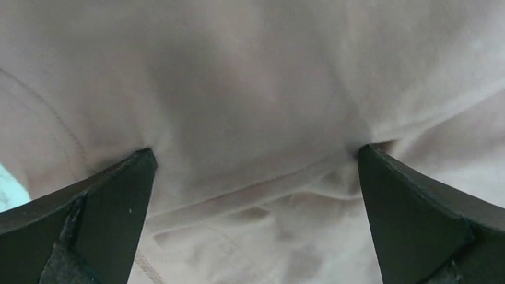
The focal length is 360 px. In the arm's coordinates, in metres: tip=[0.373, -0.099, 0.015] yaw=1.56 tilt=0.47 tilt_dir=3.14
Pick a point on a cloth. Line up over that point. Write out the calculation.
Cloth: pixel (252, 74)
Going straight down, the gripper lands at: (253, 157)
Error right in the picture ~ 0.001 m
Error up in the picture ~ 0.037 m
Picture right, in the arm's axes = (cos(yaw), sin(yaw)) = (cos(1.56), sin(1.56)) = (0.011, 1.000)
Picture up, in the arm's axes = (-sin(yaw), cos(yaw)) = (-1.000, 0.011)
Move = error right * picture right + error up * picture up = 0.001 * (0.011, 1.000) + 0.037 * (-1.000, 0.011) = (-0.037, 0.001) m
Goal = tip + move = (0.373, -0.099) + (-0.037, 0.001) = (0.336, -0.098) m
Distance to move = sqrt((-0.037)**2 + 0.001**2) = 0.037 m
Already lined up (within 0.02 m)? 0.037 >= 0.02, so no
